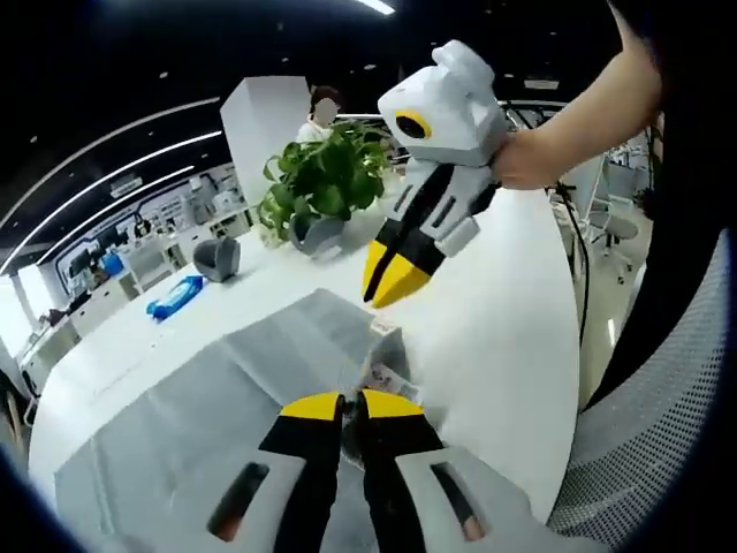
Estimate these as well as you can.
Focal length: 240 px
| measured distance the spot at pixel x=190, y=174 to the grey towel seen at x=219, y=415 (m) | 6.707 |
| the spot at pixel x=388, y=417–the spot at pixel x=308, y=156 distance (m) | 0.559 |
| farthest of the grey towel seen at x=219, y=415 and the spot at pixel x=388, y=417 | grey towel seen at x=219, y=415 |
| range to the spot at pixel x=190, y=174 (m) | 4.642 |
| the spot at pixel x=299, y=204 camera distance (m) | 0.552 |
| the spot at pixel x=275, y=224 distance to camera (m) | 0.609 |
